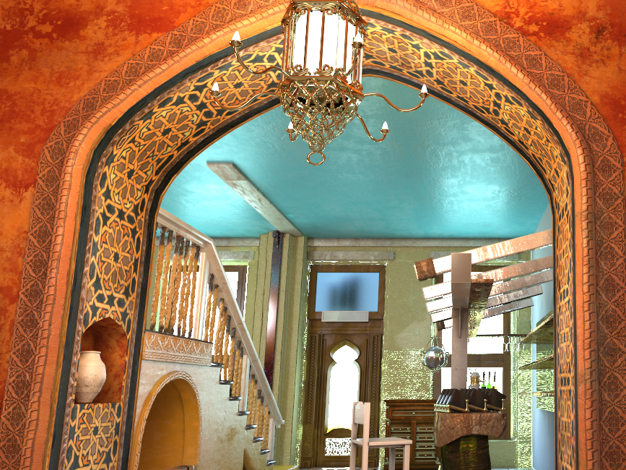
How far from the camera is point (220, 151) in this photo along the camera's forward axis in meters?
8.51

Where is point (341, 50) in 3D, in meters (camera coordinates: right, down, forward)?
(0.15, -1.04, 3.66)

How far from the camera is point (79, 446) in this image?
4.97 metres

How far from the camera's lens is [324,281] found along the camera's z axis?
1269 centimetres

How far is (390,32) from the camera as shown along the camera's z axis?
16.9 ft

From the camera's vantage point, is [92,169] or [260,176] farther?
[260,176]

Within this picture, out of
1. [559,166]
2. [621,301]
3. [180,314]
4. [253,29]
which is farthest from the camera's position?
[180,314]

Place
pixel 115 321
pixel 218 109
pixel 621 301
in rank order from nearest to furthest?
1. pixel 621 301
2. pixel 115 321
3. pixel 218 109

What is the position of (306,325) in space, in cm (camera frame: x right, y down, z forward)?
(-10, 179, 1254)

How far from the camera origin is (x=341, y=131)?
147 inches

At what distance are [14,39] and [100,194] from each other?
50.9 inches

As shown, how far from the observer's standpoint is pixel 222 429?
7566mm

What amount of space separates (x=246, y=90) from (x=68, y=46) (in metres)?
1.28

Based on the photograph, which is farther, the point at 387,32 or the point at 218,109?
the point at 218,109

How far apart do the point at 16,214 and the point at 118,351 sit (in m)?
1.31

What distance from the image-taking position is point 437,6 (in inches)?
187

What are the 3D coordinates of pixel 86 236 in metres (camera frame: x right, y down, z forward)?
(-1.59, 0.03, 5.10)

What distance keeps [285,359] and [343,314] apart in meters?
1.38

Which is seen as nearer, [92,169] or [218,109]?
[92,169]

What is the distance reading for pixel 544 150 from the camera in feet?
16.0

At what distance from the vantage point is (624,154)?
13.7ft

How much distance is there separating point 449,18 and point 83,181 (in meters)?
2.92

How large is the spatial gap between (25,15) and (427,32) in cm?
300
